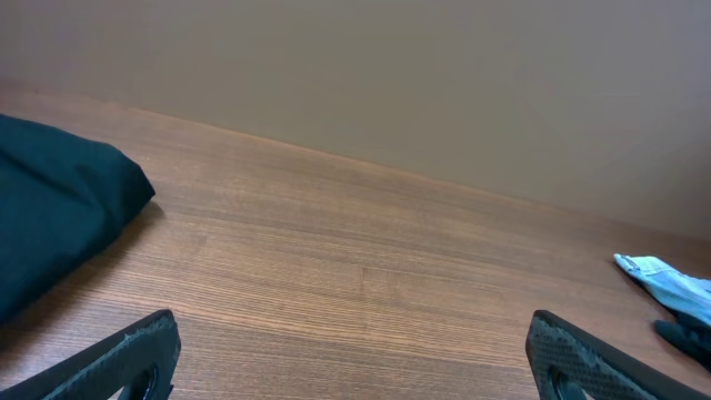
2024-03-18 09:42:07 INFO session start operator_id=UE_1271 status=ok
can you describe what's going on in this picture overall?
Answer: two dark gripper fingers poke in from the bottom corners over a mostly empty stretch of brown surface, with a plain greyish wall behind it. there's a dark teal fabric-looking item at the left edge, and some light blue and dark cloth-like stuff at the right edge.
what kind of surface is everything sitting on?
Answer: it's a brown surface with a wood look.
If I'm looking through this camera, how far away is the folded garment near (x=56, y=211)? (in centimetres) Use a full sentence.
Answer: The distance from the camera to the folded garment near (x=56, y=211) is 27.9 cm.
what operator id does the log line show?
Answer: the operator id in the log is UE_1271.
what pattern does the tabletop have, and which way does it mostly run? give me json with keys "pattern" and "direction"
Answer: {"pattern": "wood grain", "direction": "side to side"}
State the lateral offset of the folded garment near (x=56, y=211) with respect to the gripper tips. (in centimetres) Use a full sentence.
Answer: The left-right offset of the folded garment near (x=56, y=211) with respect to the end effector is 23.5 cm to the left.
